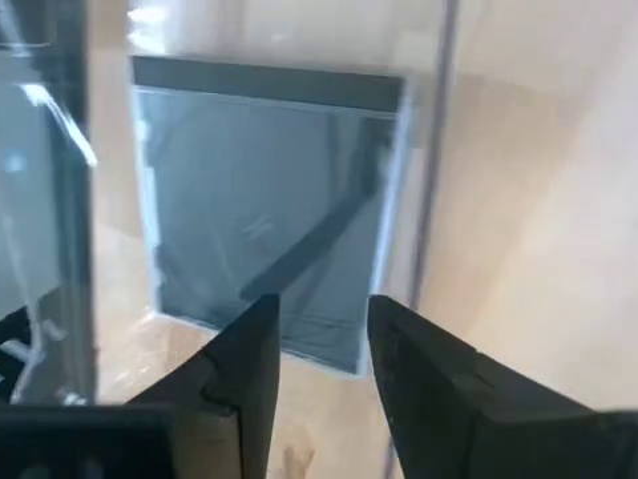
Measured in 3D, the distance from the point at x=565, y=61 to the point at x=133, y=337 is 30.1 centimetres.
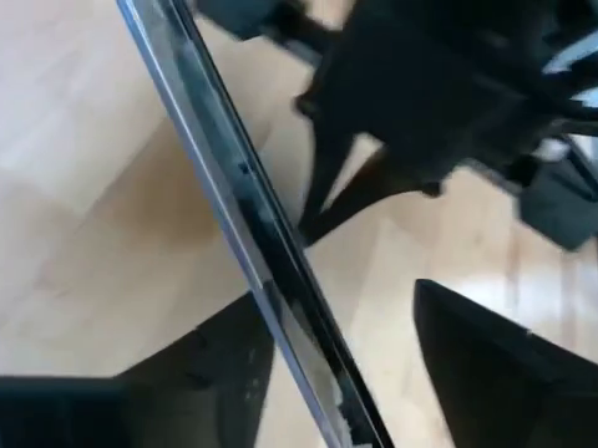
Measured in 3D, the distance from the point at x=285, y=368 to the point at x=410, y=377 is 9.2 centimetres.
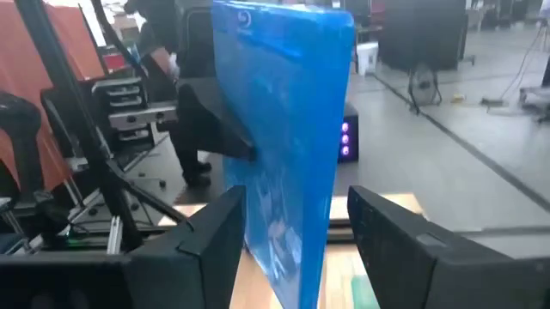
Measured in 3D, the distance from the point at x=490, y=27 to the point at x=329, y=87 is 645.3 centimetres.
